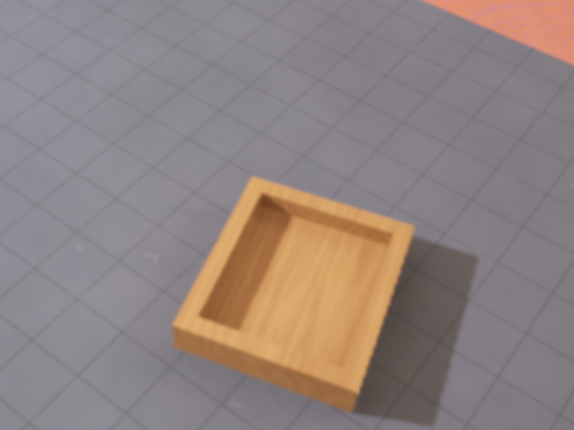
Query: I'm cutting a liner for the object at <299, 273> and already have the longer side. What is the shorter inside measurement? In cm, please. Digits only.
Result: 5.3
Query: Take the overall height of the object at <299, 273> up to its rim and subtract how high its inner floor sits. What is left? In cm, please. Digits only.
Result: 0.8
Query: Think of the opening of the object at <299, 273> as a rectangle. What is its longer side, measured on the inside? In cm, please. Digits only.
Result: 6.3
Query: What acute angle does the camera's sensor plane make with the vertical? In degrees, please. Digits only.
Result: 49
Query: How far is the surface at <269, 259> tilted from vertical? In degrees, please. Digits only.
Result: 90
